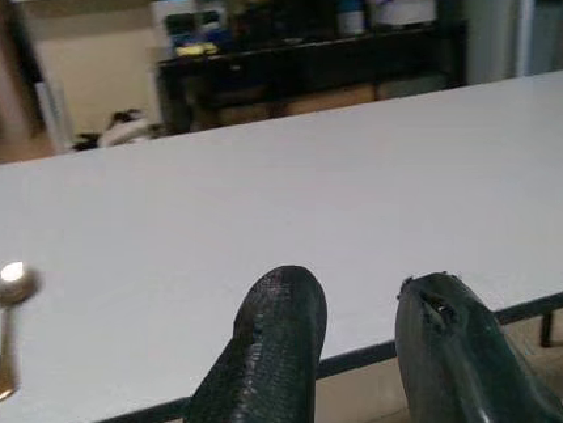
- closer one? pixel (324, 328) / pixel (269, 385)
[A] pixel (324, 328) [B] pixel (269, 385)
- B
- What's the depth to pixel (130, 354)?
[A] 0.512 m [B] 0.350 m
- B
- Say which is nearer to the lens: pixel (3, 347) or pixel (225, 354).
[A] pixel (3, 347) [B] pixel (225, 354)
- B
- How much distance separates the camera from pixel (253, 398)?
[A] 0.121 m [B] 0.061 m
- B
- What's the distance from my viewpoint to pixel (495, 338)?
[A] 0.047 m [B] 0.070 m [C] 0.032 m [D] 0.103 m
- B
